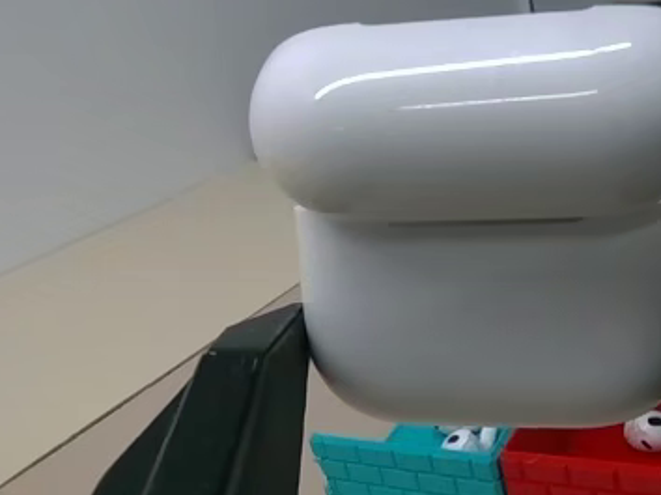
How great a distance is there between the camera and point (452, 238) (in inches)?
3.33

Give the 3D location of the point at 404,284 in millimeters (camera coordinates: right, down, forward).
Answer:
(9, 5, 88)

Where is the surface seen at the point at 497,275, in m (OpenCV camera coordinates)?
(0.020, 0.003, 0.085)

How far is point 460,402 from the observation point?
0.09 meters

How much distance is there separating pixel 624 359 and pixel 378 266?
31mm

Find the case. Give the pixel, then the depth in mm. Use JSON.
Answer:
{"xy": [482, 213], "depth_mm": 78}

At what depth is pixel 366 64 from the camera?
0.250ft

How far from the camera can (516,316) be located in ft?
0.28

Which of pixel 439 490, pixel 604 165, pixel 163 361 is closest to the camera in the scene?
pixel 604 165

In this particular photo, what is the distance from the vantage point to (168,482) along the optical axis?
65 millimetres

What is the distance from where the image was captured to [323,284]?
0.301 ft

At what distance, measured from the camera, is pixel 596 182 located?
2.85 inches

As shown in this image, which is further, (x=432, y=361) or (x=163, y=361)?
(x=163, y=361)

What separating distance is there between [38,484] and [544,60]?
12.95 inches

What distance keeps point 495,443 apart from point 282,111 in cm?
21.1

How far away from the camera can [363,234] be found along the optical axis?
0.285ft

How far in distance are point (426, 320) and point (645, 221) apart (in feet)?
0.09
